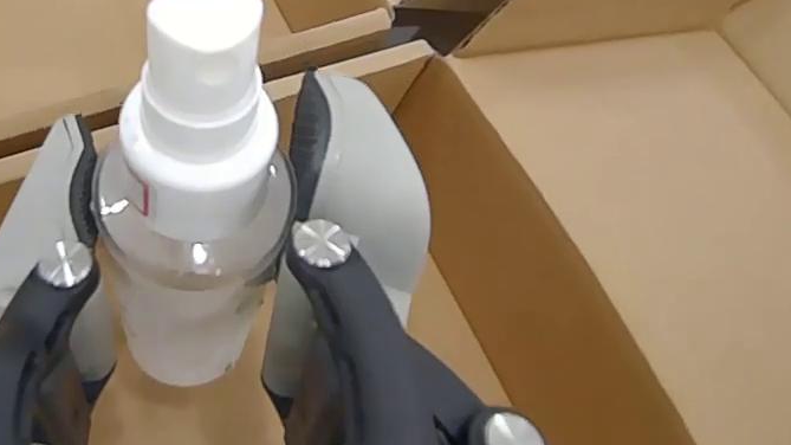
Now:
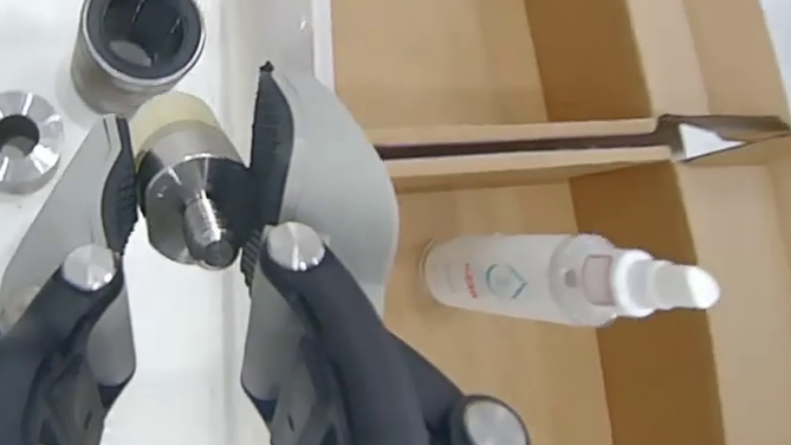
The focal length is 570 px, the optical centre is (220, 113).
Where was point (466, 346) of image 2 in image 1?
out of view
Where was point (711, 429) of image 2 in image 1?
out of view
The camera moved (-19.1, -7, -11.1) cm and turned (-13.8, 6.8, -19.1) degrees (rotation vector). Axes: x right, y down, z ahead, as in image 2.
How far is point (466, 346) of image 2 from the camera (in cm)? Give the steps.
Same point in image 1: out of view, so can't triangulate
Estimated depth ~ 31.8 cm
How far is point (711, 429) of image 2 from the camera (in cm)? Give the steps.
Same point in image 1: out of view, so can't triangulate
Estimated depth ~ 28.5 cm
